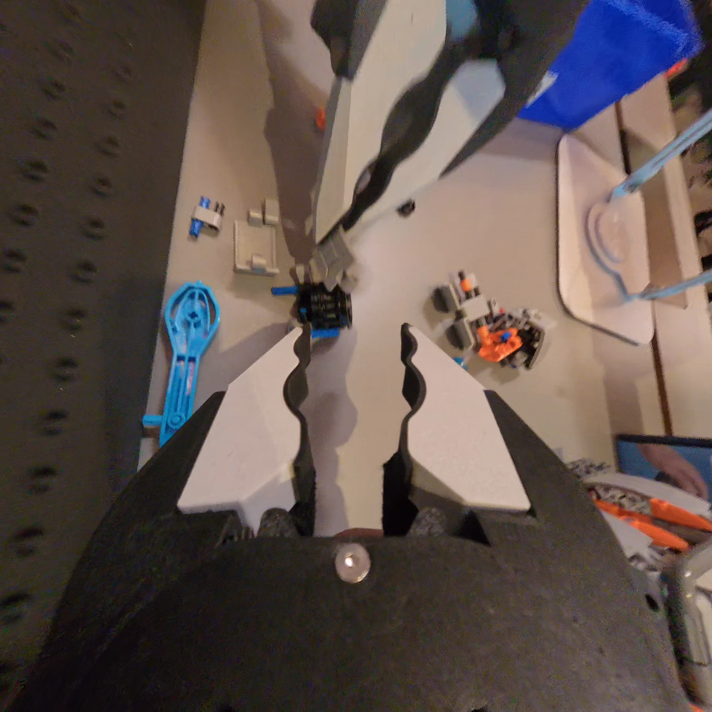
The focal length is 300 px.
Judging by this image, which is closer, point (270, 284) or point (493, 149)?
point (270, 284)

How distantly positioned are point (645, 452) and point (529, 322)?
0.617 feet

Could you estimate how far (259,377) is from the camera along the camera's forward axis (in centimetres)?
9.7

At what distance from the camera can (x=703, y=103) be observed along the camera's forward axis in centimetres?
133.1

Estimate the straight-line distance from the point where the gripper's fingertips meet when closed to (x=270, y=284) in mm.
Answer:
72

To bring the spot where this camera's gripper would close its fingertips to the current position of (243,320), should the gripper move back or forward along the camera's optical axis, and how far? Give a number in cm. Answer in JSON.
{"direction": "forward", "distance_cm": 2.6}

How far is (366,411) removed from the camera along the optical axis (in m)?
0.201

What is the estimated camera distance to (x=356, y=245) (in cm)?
21.9

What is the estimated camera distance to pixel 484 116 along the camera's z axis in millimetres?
135

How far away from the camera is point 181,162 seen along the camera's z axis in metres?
0.177

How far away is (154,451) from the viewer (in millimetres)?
151

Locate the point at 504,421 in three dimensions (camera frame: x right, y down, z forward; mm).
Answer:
(41, 18, 82)

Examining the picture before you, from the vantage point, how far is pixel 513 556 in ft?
0.177

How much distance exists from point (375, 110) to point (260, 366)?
0.361ft

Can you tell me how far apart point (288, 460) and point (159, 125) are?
19.7 cm

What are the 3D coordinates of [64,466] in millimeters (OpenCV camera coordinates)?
(-119, 45, 122)

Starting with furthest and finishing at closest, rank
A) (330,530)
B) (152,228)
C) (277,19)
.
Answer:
(277,19) > (330,530) > (152,228)

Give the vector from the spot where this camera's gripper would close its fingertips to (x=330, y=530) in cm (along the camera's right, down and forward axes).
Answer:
(-1.6, 11.9, 2.6)

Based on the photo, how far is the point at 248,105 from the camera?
7.94 inches

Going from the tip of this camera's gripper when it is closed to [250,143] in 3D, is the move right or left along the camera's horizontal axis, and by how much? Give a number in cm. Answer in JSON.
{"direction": "left", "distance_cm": 7.0}

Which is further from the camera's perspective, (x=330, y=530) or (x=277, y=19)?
(x=277, y=19)

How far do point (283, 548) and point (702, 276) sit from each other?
1.385 feet

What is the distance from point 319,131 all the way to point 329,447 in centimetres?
22.6

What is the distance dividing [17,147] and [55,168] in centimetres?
1.5

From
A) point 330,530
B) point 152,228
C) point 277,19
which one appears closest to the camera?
point 152,228

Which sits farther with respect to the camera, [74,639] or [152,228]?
[152,228]

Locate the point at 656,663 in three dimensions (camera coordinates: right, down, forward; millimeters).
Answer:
(43, 44, 43)
